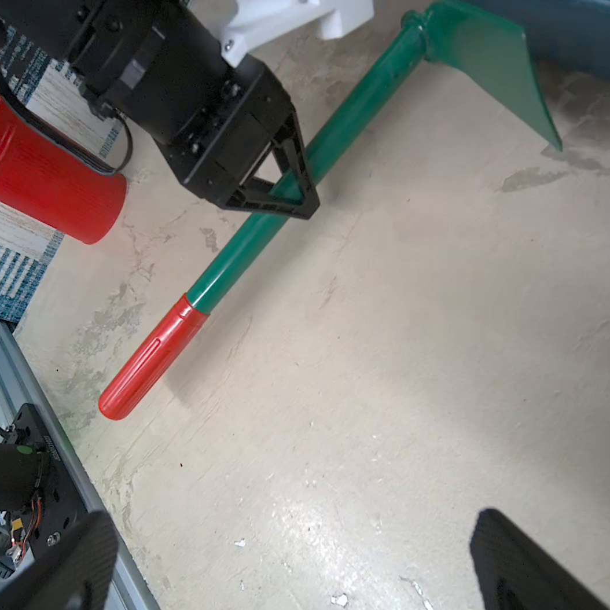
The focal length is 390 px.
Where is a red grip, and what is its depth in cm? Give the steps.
Pixel: (181, 323)
Edge pixels: (105, 416), (194, 308)
Span in pixels = √((194 - 105)² + (416 - 308)²) = 140 px
True span ≈ 10.8 cm
Depth = focal length × true span / span in pixels = 390 × 10.8 / 140 = 30.1 cm
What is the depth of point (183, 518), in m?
0.316
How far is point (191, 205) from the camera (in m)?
0.440
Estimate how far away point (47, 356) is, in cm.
52.2
